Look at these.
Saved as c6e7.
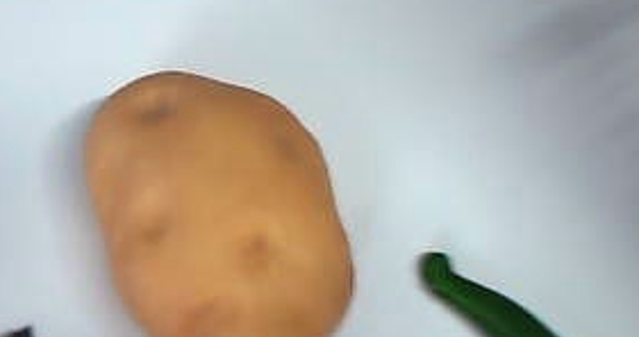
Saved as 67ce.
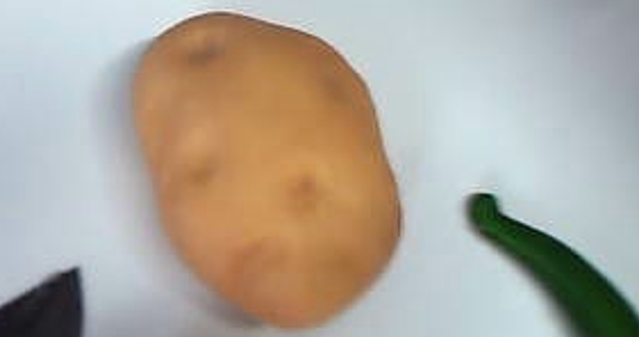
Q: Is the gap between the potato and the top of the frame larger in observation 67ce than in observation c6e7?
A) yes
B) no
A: B
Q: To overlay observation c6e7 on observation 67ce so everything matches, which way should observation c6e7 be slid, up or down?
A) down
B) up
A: B
